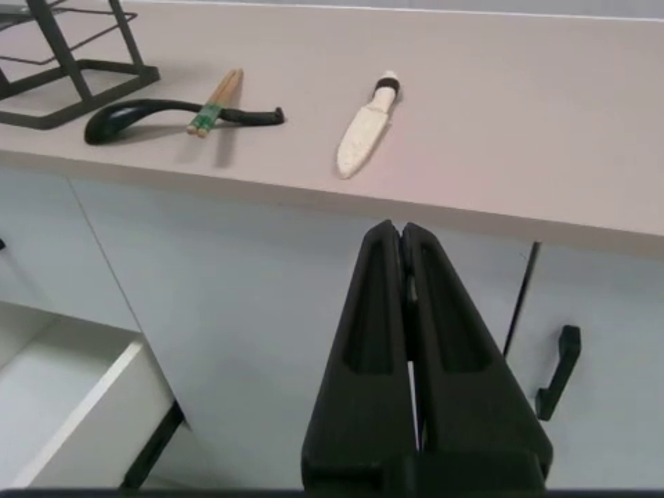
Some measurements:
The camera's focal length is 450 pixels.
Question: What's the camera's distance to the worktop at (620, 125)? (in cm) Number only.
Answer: 36.1

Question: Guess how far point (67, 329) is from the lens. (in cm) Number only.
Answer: 77.0

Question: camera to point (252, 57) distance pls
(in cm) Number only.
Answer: 55.0

